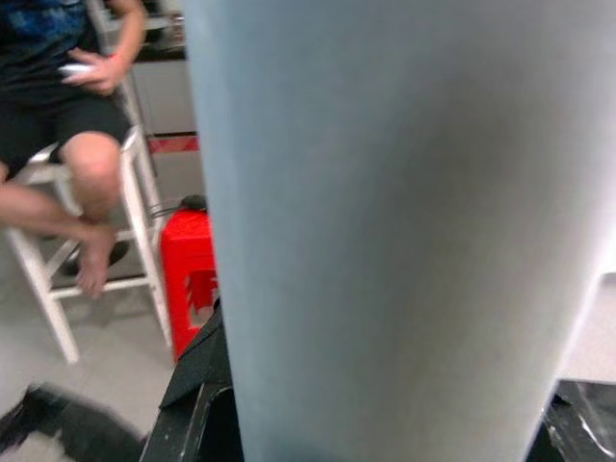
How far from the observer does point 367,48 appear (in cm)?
3.5

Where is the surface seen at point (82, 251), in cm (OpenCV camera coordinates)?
(-61.8, 6.6, 104.4)

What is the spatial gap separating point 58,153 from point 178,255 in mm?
361

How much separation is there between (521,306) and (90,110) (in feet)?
3.543

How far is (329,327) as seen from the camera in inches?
1.91

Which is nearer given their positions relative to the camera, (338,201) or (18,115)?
(338,201)

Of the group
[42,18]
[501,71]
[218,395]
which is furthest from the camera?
[42,18]

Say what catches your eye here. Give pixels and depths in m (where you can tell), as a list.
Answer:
- red stool (188,264)
- person (77,144): 0.871 m

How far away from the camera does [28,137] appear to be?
0.888 m

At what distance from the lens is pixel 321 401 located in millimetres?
54

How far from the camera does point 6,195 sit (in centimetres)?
86.8

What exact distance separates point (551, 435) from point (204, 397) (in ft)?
0.180

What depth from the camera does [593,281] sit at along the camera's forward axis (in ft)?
0.158

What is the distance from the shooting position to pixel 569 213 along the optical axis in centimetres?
4.1

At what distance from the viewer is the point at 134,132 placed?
1035 millimetres

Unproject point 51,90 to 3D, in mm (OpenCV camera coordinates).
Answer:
(-608, -320, 903)

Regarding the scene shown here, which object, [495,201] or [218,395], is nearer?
[495,201]

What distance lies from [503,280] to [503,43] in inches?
0.96
